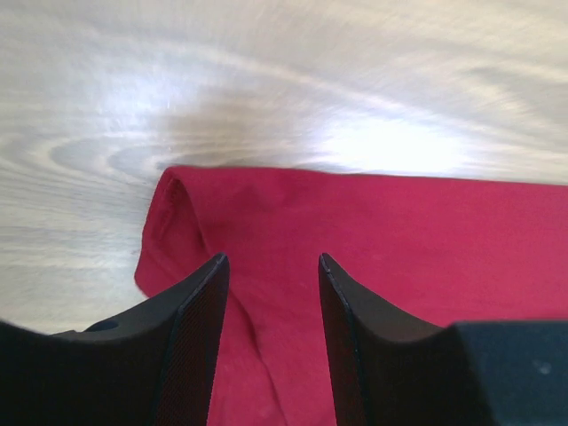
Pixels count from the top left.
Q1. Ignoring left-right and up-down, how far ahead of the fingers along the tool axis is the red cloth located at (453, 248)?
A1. roughly 1.8 inches

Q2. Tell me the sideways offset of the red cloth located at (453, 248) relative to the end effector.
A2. 4.5 inches right

